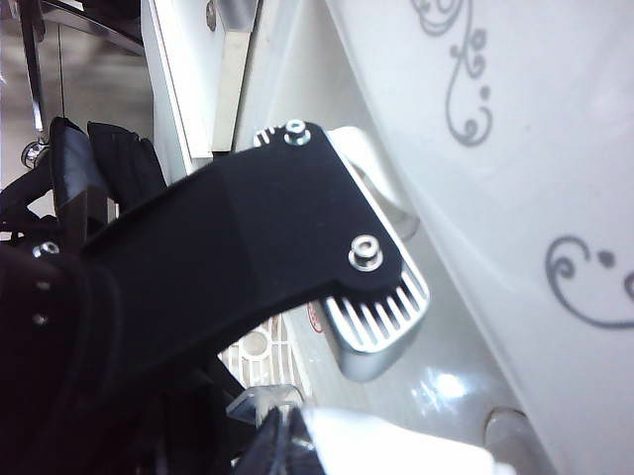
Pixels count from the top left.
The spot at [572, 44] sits 73 mm from the camera.
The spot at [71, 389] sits 100 mm from the camera.
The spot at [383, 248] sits 93 mm from the camera.
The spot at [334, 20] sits 144 mm from the camera.
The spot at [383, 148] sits 126 mm from the camera.
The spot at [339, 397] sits 274 mm from the camera.
